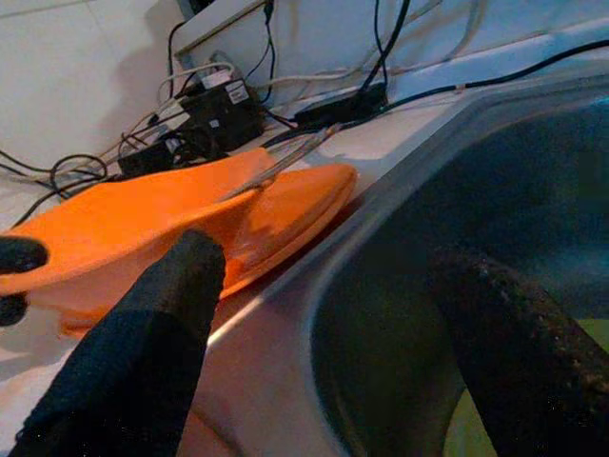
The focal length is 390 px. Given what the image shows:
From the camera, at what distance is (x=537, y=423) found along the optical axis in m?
0.064

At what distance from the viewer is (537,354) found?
6.4 centimetres

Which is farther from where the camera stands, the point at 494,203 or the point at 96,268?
the point at 494,203

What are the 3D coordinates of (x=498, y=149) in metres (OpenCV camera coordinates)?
(0.167, -0.065, 0.326)

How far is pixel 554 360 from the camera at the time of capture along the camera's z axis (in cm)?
6.2

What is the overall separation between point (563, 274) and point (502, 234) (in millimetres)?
75

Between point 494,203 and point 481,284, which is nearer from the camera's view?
point 481,284

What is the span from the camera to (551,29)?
379 millimetres

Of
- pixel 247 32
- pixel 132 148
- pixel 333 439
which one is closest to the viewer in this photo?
pixel 333 439

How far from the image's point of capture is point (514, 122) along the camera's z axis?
0.328 m

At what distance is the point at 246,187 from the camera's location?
196 millimetres

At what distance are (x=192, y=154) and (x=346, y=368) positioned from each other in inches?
20.98

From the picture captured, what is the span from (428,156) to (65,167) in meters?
0.669

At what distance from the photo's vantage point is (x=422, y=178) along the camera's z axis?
0.975 ft

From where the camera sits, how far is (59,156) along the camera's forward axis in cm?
69.5

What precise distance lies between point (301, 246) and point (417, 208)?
10.5 centimetres

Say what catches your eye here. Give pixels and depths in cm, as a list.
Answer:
- orange bowl (190,220): 16.0 cm
- power strip (206,109): 66.5 cm

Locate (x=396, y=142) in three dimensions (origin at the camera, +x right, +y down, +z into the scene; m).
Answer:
(0.094, -0.084, 0.387)
